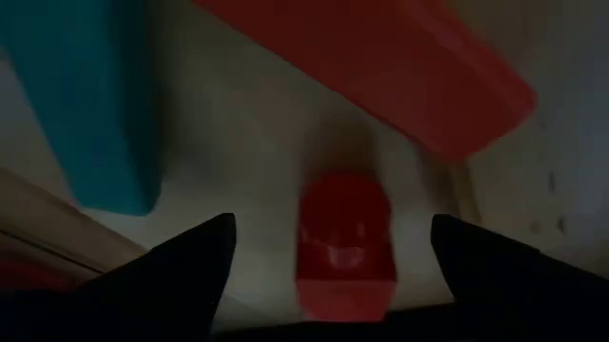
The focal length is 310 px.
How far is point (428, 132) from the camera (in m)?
0.075
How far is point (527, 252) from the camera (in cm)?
7.5
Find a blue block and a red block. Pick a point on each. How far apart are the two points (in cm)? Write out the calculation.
Blue block: at (74, 41), depth ≈ 5.8 cm
Red block: at (345, 266), depth ≈ 9.2 cm
Difference in the image plane ≈ 7.6 cm
Depth difference = 9.2 - 5.8 = 3.4 cm
Distance = √(difference in the image plane² + depth difference²) = √(7.6² + 3.4²) = 8.3 cm
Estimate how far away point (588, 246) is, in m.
0.133
